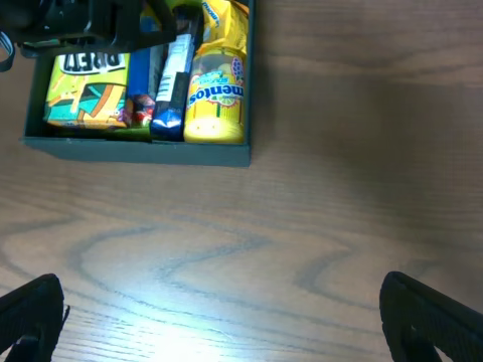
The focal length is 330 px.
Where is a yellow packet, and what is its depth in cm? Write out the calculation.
Pixel: (224, 16)
Edge pixels: (204, 26), (247, 30)
Size in the image = √((247 - 204)² + (30 - 26)²) = 43 px
Physical size ≈ 4.3 cm
Distance = focal length · physical size / size in the image = 330 · 4.3 / 43 = 33.0 cm
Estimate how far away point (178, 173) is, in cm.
34.5
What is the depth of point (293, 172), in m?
0.335
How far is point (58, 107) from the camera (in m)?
0.301
